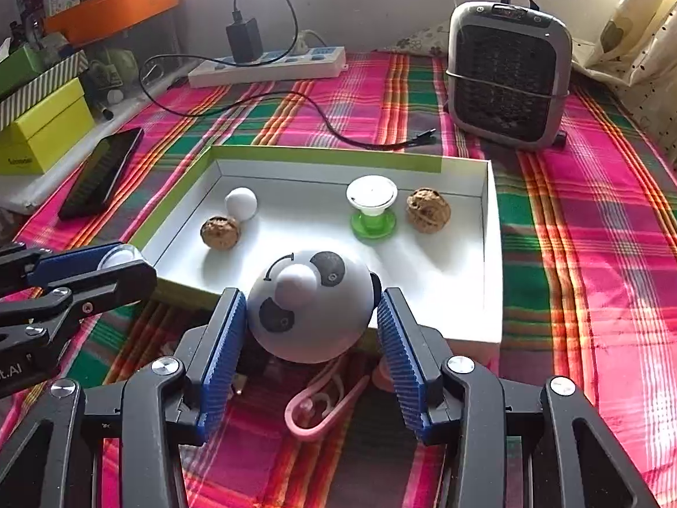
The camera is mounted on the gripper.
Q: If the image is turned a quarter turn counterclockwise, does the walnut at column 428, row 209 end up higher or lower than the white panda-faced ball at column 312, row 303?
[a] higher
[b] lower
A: [a] higher
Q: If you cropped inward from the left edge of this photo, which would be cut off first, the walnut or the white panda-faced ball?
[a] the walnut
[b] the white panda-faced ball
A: [b] the white panda-faced ball
